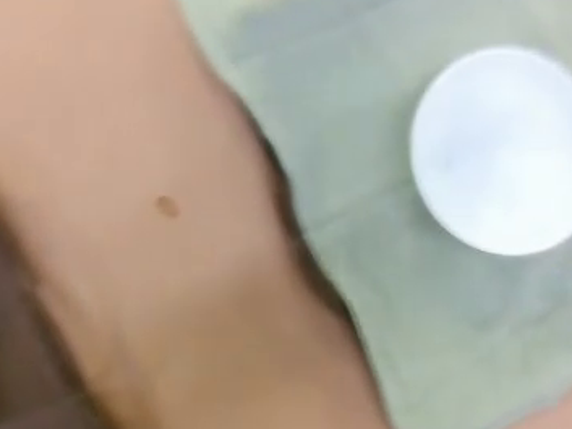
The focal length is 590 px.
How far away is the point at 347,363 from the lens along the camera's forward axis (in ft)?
1.268

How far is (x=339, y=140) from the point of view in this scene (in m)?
0.369

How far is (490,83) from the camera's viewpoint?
0.333 meters

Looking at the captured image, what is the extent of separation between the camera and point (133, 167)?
36.5cm

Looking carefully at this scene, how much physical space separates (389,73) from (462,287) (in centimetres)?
14.9

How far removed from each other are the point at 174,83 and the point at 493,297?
10.06 inches

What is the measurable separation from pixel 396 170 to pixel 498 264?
0.098 metres

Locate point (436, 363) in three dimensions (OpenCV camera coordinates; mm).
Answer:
(102, 98, 375)

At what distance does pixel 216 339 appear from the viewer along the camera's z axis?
1.235ft

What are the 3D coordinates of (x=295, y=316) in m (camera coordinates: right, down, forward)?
(0.007, 0.067, 0.381)

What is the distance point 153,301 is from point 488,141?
0.763 ft

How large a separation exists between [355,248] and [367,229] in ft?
0.047

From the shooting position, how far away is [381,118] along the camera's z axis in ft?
1.219

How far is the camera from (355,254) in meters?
0.371

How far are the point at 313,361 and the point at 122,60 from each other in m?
0.235

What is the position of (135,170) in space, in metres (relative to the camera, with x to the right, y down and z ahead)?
(-0.095, -0.029, 0.365)

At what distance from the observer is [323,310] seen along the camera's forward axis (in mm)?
382

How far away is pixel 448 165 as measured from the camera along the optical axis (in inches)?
13.13
